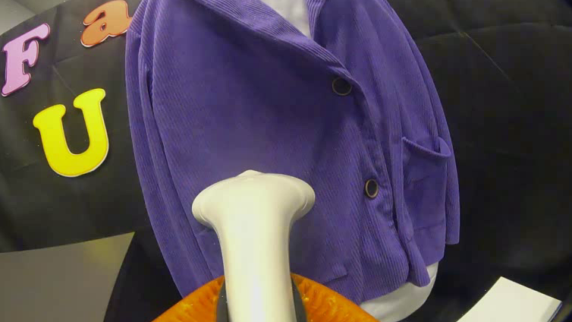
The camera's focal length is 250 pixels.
Please tell me the depth of the garment steamer located at (257,281) as seen from the camera. In inches, please. Reply in plain English.
Depth: 4.2 inches.
What's the z-distance of the purple jacket located at (268,121) from the camera, in inches? Reply in plain English.
Roughly 9.2 inches.
What distance is the patch pocket located at (426,178) from the camera at, in inches? Reply in plain English.
Looks like 10.8 inches.
